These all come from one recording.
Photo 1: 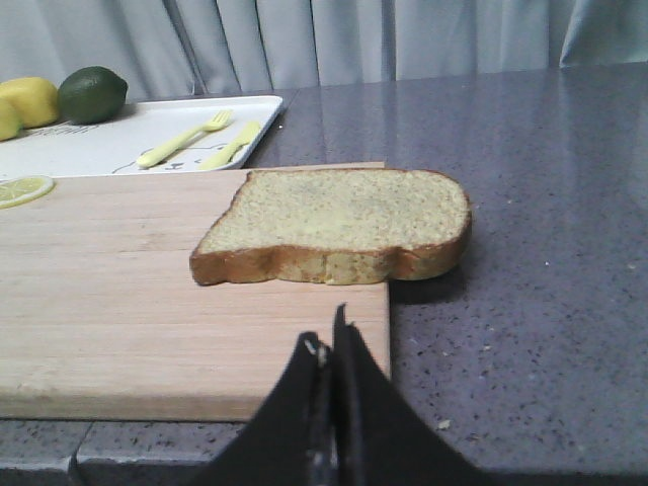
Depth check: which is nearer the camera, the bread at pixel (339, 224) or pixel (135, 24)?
The bread at pixel (339, 224), I think.
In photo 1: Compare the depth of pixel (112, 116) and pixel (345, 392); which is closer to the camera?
Pixel (345, 392) is in front.
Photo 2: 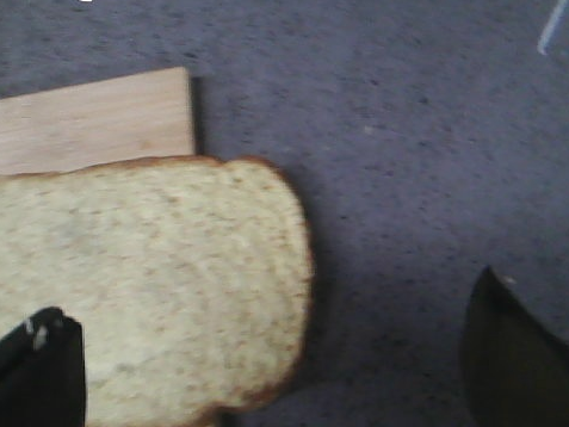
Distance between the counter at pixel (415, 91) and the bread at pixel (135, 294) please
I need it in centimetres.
roughly 17.0cm
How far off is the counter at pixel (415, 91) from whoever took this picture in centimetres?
Depth: 29.9cm.
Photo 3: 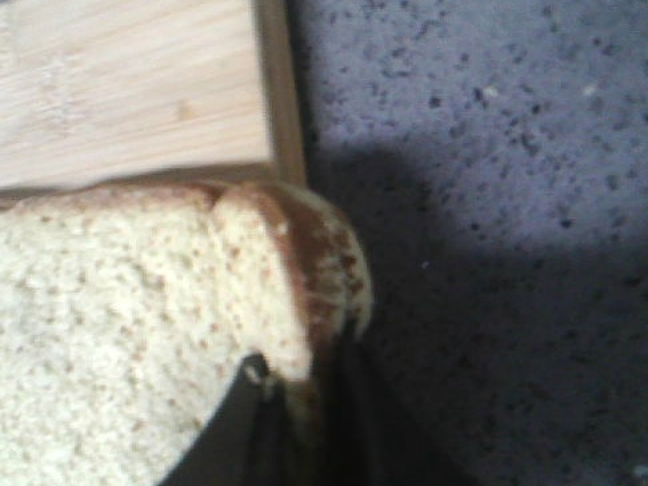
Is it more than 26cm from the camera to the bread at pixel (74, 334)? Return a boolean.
False
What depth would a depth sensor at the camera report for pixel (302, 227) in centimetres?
Somewhere near 11.0cm.
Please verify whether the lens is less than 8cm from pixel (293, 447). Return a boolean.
False
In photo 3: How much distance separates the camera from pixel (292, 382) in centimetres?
Approximately 10.3cm.
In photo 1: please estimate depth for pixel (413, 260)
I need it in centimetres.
24.0cm.
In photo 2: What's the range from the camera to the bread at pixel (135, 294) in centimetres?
It's 23.5cm away.
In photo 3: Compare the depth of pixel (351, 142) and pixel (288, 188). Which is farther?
pixel (351, 142)
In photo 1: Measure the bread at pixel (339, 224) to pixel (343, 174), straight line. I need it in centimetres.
My estimate is 7.2cm.
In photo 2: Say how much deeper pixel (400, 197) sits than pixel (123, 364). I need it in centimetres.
Just about 5.3cm.
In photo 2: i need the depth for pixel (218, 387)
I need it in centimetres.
Approximately 21.8cm.
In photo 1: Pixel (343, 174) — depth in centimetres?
It's 33.1cm away.
